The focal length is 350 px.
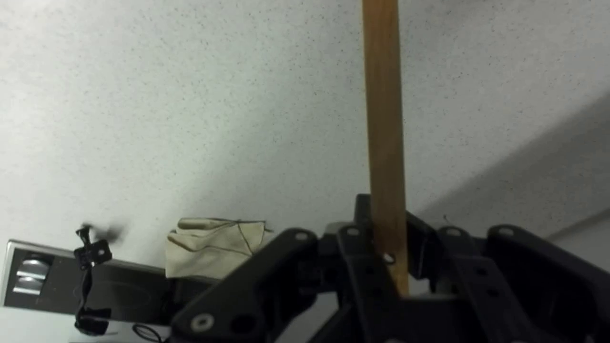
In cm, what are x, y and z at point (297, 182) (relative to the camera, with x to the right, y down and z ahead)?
(-1.3, 1.4, 49.0)

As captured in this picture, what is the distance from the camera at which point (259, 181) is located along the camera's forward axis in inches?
18.95

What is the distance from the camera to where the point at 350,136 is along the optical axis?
16.79 inches

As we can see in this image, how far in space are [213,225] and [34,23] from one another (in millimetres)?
342

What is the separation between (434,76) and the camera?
0.37 meters

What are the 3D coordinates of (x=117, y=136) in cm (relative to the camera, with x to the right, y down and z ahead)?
(-21.3, -4.0, 39.6)

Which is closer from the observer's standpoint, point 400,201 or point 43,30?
point 400,201

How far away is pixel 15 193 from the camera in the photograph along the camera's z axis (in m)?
0.46

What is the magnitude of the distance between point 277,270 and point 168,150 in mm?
357

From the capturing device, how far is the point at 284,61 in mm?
337

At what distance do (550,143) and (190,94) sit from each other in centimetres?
45.2

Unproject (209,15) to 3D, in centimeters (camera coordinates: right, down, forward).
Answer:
(-8.2, -13.3, 29.7)

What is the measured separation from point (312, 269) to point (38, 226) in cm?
57.2

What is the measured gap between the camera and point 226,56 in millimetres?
328

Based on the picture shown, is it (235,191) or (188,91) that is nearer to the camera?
(188,91)

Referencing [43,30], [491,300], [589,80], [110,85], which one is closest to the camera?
[491,300]

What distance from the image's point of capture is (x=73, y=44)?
307 mm

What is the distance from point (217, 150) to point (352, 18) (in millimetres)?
220

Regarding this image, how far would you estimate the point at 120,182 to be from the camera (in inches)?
18.08

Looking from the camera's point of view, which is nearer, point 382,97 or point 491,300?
point 491,300

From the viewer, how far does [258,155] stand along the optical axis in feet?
1.44

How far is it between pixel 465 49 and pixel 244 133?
0.816 feet

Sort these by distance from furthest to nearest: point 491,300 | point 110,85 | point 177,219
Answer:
1. point 177,219
2. point 110,85
3. point 491,300
